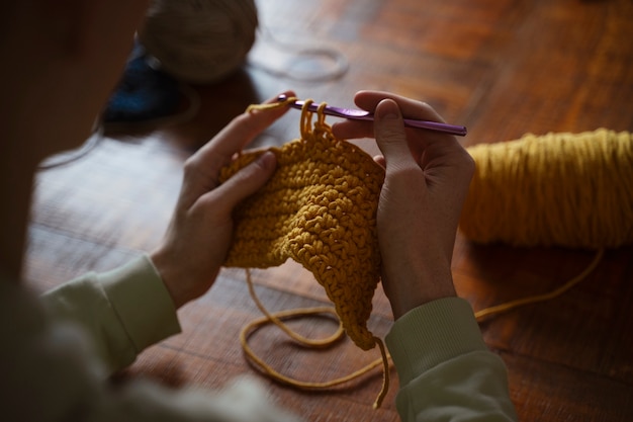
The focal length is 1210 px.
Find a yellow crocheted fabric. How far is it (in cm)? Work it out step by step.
Position in the image: (318, 221)
Edge pixels: (301, 113), (364, 348)
Span in the image = sqrt((364 - 301)^2 + (348 - 113)^2) = 243 px
True span ≈ 17.9 cm
Depth = focal length * true span / span in the image = 1210 * 17.9 / 243 = 89.1 cm
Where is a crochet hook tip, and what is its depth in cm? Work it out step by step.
Position in the image: (370, 116)
Edge pixels: (277, 100), (467, 131)
Span in the image = sqrt((467 - 277)^2 + (131 - 100)^2) = 193 px
True span ≈ 14.5 cm
Depth = focal length * true span / span in the image = 1210 * 14.5 / 193 = 90.9 cm
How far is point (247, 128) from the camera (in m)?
0.97
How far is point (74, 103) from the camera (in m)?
0.68
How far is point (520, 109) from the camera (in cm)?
121.3
